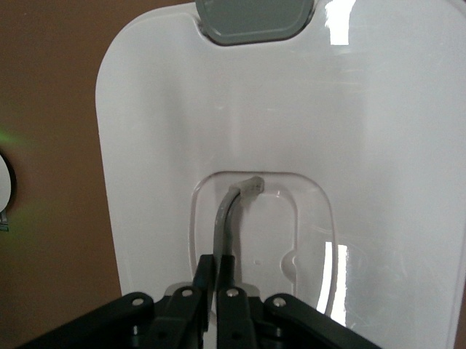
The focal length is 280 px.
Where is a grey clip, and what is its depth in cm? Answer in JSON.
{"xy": [252, 18], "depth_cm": 22.1}
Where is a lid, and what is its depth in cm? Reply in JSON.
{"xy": [394, 131], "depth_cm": 21.0}
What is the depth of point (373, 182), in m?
0.22
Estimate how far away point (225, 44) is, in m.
0.23
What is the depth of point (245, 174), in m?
0.26
